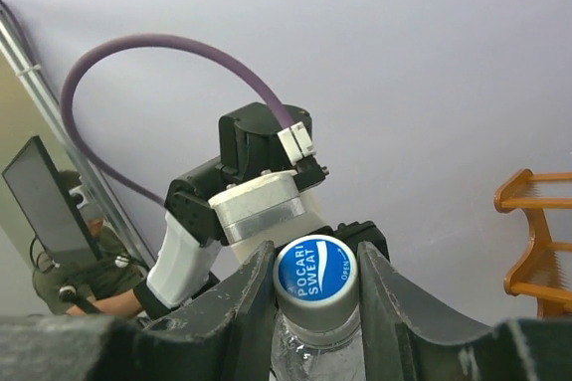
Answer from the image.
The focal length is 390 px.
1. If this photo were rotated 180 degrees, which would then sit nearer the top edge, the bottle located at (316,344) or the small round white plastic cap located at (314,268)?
The bottle.
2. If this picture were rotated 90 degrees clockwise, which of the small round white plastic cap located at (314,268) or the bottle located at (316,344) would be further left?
The bottle.
